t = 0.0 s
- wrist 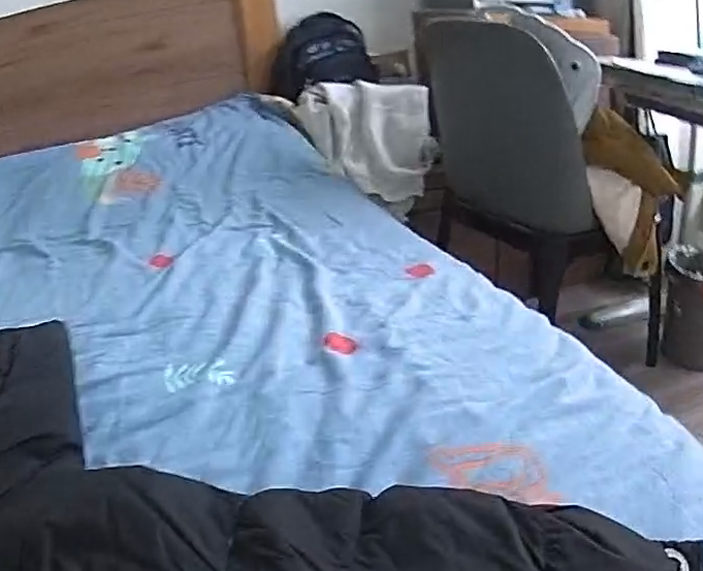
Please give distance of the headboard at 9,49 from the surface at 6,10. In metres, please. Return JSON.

{"estimate_m": 0.12}

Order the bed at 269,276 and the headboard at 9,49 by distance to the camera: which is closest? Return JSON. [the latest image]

{"estimate": "bed"}

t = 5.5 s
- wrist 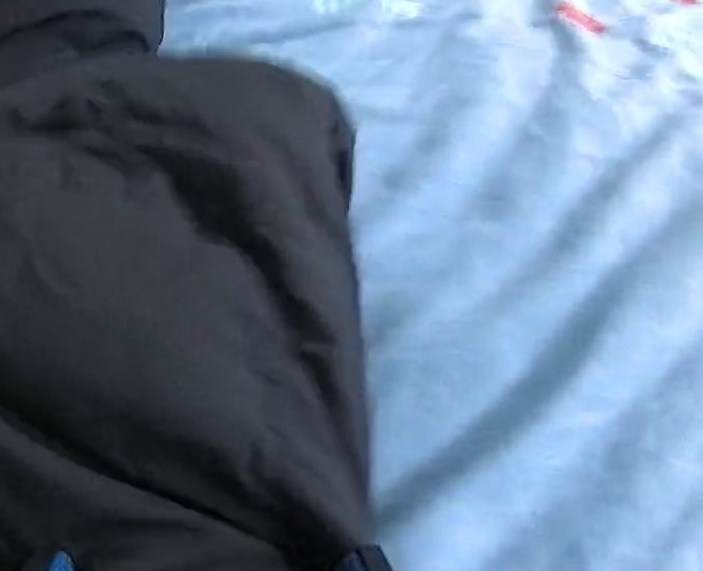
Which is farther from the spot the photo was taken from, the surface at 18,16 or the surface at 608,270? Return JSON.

{"estimate": "surface at 18,16"}

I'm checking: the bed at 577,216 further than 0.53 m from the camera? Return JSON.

{"estimate": false}

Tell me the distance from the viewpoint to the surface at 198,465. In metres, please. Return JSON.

{"estimate_m": 0.11}

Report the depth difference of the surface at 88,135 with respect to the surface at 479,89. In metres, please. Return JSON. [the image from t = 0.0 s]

{"estimate_m": 0.31}

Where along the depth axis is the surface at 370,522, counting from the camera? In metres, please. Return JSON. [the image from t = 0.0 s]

{"estimate_m": 0.44}

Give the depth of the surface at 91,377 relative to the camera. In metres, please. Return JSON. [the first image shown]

{"estimate_m": 0.71}

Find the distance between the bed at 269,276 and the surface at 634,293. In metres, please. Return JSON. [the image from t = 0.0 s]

{"estimate_m": 1.45}

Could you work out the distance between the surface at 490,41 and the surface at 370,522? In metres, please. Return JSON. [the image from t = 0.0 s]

{"estimate_m": 1.07}

